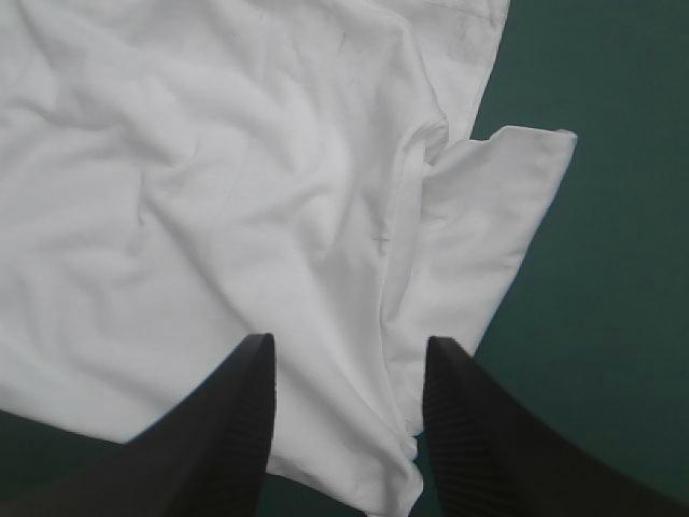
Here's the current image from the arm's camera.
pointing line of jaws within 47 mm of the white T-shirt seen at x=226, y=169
no

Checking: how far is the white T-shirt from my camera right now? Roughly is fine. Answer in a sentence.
Relative to the camera, the white T-shirt sits at a depth of 331 mm.

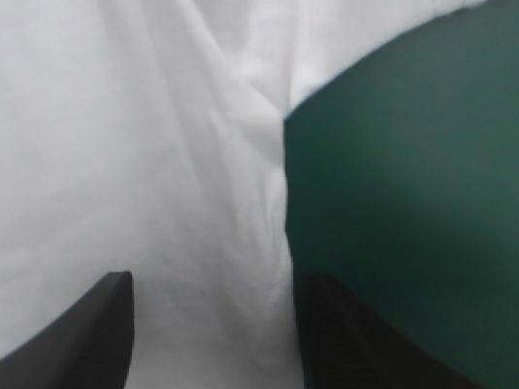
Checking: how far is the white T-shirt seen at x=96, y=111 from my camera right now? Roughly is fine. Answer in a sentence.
Relative to the camera, the white T-shirt sits at a depth of 118 mm.

